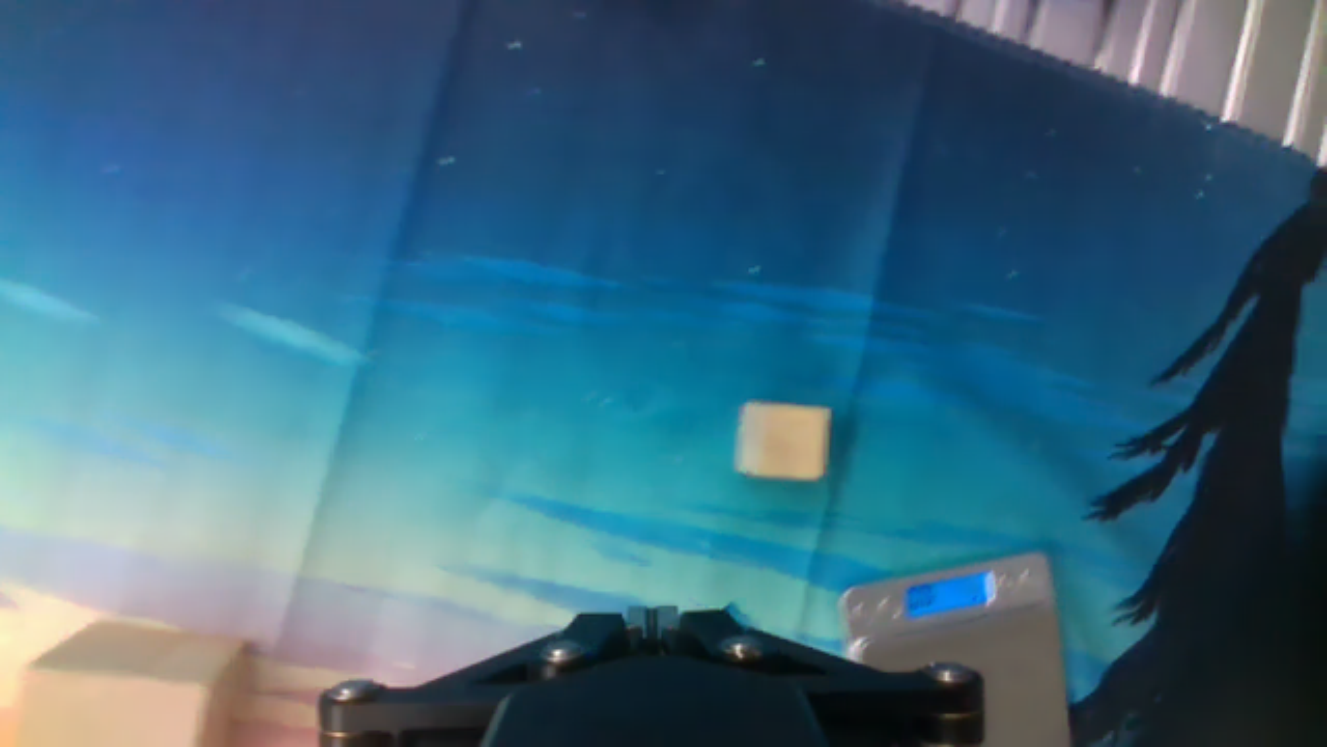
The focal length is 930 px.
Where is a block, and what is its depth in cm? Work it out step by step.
Position in the image: (784, 428)
Opposite edges: (740, 438), (828, 445)
Span in the image = √((828 - 740)² + (445 - 438)²) = 88 px
Physical span ≈ 4.3 cm
Distance from the camera = focal length × physical span / span in the image = 930 × 4.3 / 88 = 45.4 cm
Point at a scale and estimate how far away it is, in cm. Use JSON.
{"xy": [969, 615], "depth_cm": 45.5}
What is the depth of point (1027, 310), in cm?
46.6
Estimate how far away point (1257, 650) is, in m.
0.497
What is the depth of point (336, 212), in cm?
39.9
